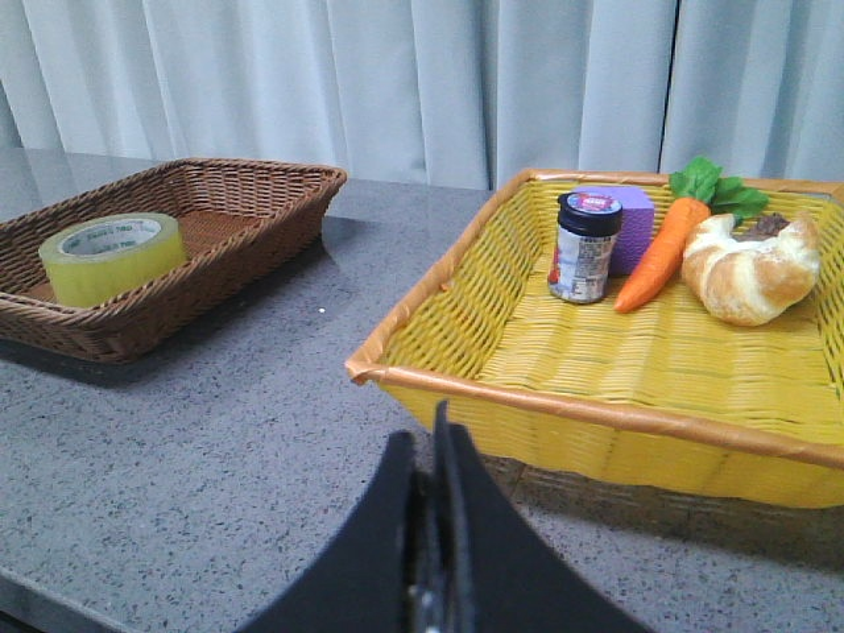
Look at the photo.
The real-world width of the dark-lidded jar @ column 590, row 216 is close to 4.1 centimetres.
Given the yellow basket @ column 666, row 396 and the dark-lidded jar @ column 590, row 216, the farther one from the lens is the dark-lidded jar.
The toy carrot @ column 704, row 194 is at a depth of 56.8 centimetres.
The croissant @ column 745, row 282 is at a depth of 45.4 centimetres.
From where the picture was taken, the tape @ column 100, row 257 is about 50.9 centimetres away.
